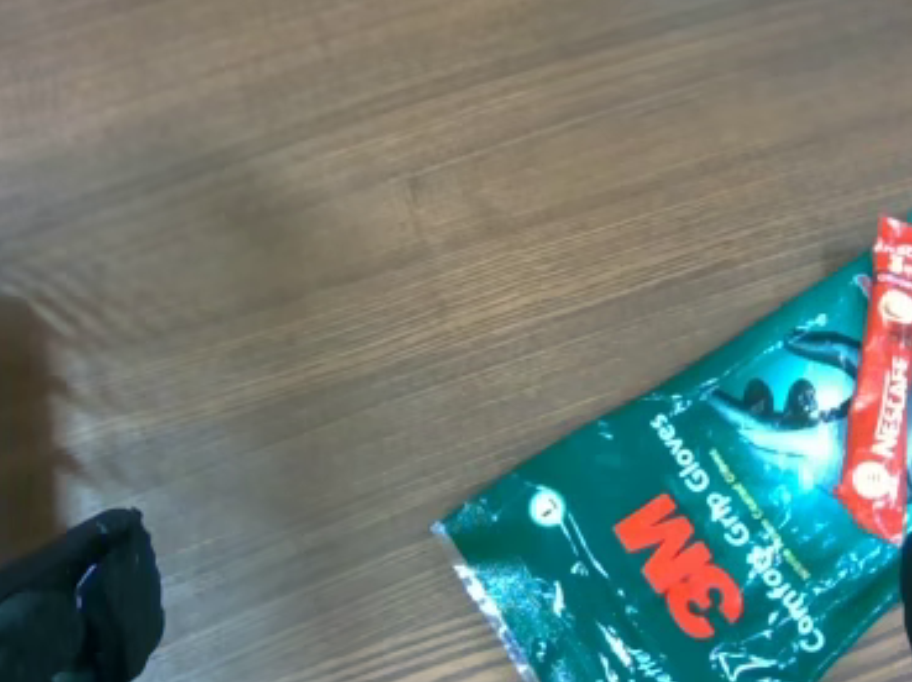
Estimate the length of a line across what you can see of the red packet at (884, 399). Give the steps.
Real size ≈ 14.8 cm
Edges: (867, 531), (909, 225)
Size in the image = √((909 − 867)² + (531 − 225)²) = 309 px
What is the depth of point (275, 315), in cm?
40.0
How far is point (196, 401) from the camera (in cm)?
38.0
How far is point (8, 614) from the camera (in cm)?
7.0
